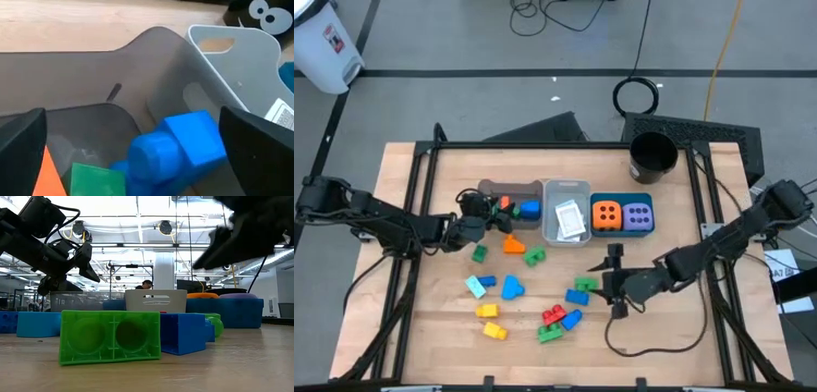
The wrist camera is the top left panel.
The alignment correction needed for the small green plastic brick @ (97, 190) in the gripper's own frame is 14mm left and 67mm down.
Seen from the hand camera, aiming at the blue plastic brick @ (175, 153) calls for a shift down.
The gripper, to aim squarely at the orange plastic brick @ (48, 194), must move in the image down.
To be in line with the blue plastic brick @ (175, 153), the fingertips should slide 30mm right.
In this image, the orange plastic brick @ (48, 194) sits on the gripper's left.
